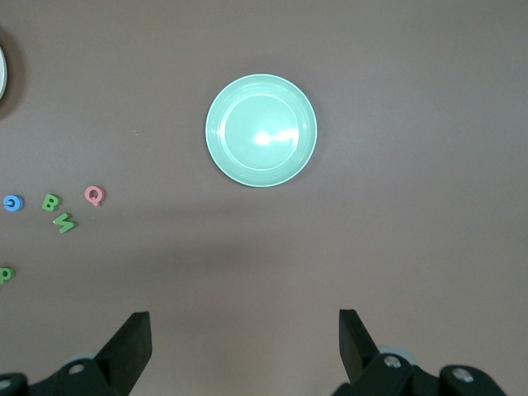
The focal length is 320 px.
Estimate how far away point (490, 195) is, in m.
0.59
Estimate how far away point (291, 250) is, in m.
0.61
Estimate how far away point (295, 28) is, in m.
0.57
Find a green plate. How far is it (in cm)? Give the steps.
Position in the image: (261, 125)
Edges: (261, 74), (261, 186)
Apparent size = 186 − 74 = 112 px
True size ≈ 19.8 cm
Depth = focal length × true size / apparent size = 320 × 19.8 / 112 = 56.6 cm
